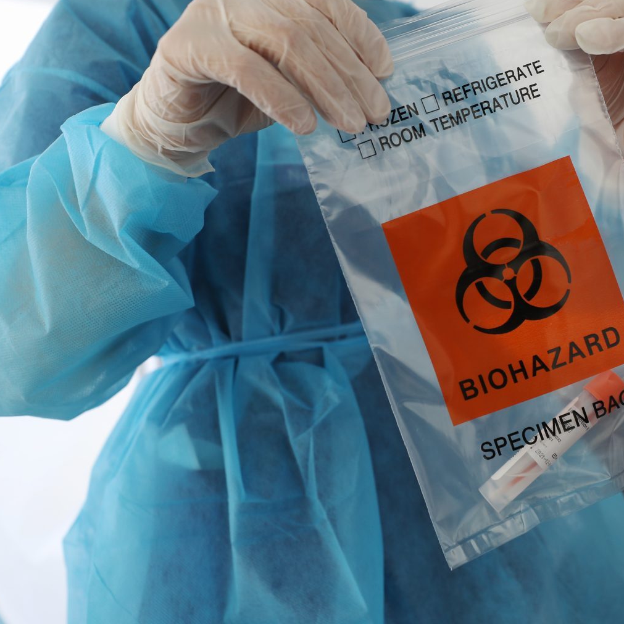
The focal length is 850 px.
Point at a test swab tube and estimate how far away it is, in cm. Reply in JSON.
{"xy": [548, 445], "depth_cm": 36.3}
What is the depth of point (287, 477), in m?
0.422
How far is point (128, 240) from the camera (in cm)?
35.7
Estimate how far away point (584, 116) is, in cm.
37.6
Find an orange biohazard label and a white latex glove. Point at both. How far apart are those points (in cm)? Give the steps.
Orange biohazard label: at (512, 290), depth ≈ 36.7 cm
White latex glove: at (253, 69), depth ≈ 33.8 cm
Offset across the image ≈ 13.8 cm
Depth offset = 36.7 − 33.8 = 2.9 cm
Distance = √(offset across the image² + depth offset²) = √(13.8² + 2.9²) = 14.1 cm
